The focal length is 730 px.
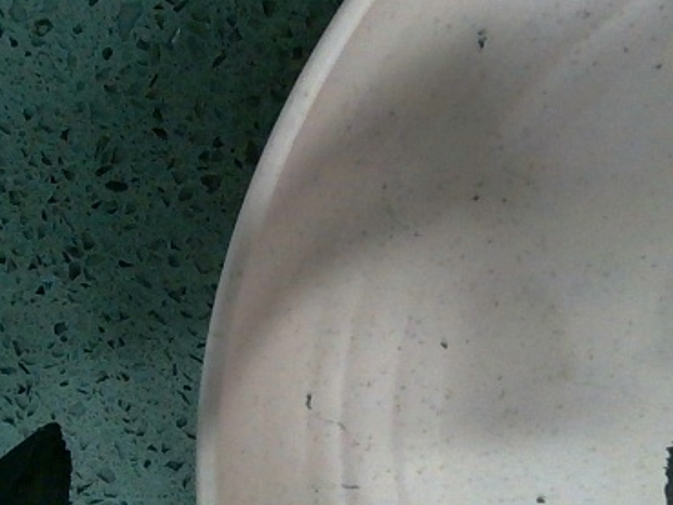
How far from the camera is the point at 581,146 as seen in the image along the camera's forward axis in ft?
0.384

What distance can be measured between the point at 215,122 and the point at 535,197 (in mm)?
52

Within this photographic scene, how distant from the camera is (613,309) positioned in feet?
0.396

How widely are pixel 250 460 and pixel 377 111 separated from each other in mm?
53

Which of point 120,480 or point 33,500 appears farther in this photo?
point 120,480

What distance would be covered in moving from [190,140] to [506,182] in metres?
0.050

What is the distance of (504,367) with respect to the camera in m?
0.120

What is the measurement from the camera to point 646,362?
12.2cm

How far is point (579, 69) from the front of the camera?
0.378ft

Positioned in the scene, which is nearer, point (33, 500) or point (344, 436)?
point (33, 500)

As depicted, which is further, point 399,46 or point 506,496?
point 506,496

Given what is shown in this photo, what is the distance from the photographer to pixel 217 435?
93 millimetres

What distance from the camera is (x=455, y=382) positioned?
119mm

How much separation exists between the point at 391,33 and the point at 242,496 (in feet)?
0.217

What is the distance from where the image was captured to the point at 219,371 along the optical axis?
0.296 ft

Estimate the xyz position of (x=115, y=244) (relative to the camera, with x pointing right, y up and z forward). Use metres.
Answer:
(-0.035, 0.001, 0.115)

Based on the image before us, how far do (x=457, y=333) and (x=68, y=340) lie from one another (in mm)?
64

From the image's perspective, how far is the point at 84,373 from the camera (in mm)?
118

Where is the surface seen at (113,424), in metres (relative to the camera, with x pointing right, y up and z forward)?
(-0.038, -0.029, 0.119)

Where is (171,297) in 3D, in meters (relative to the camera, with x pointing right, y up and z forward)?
(-0.027, -0.007, 0.117)

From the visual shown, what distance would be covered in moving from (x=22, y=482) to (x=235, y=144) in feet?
0.193
